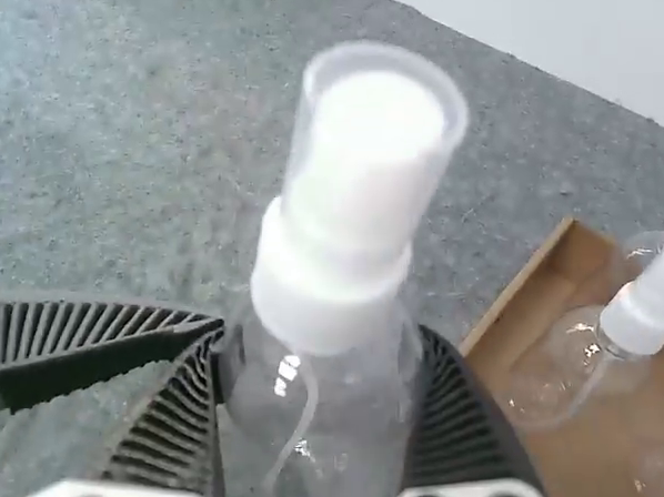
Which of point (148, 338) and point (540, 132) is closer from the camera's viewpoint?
point (148, 338)

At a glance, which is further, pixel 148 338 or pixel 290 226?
pixel 148 338

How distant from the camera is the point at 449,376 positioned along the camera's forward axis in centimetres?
10.8

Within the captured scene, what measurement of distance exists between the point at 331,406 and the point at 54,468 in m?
0.23

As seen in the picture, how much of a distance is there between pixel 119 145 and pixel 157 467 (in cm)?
33.2

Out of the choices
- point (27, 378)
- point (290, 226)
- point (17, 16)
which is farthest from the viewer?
point (17, 16)

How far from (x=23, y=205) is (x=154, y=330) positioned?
0.842 feet

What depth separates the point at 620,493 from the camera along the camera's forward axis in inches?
11.67

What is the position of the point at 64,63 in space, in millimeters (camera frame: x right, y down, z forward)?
(-216, -150, 413)

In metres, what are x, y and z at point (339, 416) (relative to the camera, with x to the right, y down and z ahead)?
(0.002, 0.035, 0.104)

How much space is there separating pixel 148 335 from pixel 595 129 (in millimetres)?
481

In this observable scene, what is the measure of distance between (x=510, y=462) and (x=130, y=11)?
482 millimetres

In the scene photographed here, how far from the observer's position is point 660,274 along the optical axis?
0.22m

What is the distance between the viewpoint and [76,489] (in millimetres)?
74

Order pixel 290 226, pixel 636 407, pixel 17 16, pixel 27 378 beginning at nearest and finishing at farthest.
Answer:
pixel 290 226
pixel 27 378
pixel 636 407
pixel 17 16

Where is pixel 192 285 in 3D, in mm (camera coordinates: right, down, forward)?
(-87, 23, 316)

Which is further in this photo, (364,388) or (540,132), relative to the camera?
(540,132)

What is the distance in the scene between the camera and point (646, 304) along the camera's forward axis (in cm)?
22.0

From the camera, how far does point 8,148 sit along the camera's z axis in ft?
1.22

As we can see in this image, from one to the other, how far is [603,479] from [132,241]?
0.33 meters

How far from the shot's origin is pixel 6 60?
417 millimetres

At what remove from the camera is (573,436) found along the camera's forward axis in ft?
1.03

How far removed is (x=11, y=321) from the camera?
133mm
